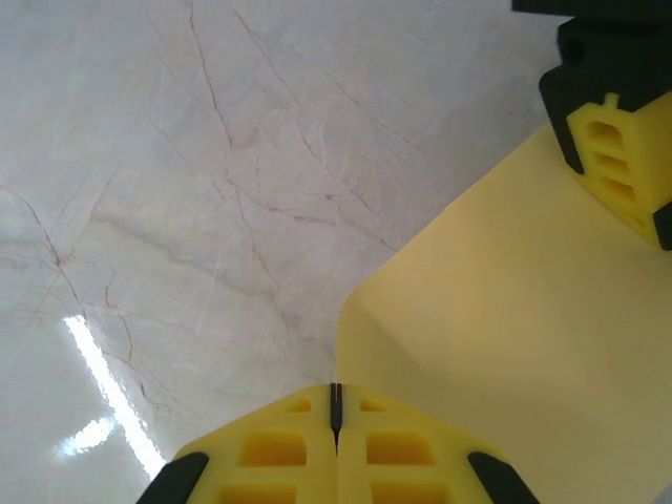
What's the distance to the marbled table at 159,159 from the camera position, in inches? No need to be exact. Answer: Approx. 5 inches.
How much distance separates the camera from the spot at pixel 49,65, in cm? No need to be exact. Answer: Approx. 15 centimetres.
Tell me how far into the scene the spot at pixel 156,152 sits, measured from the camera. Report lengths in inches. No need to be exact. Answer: Approx. 5 inches.
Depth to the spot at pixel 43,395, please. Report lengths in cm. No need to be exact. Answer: Approx. 12 centimetres.
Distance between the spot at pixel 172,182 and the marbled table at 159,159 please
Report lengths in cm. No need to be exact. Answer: Approx. 1 centimetre.
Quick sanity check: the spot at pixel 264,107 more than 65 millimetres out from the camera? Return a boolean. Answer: True
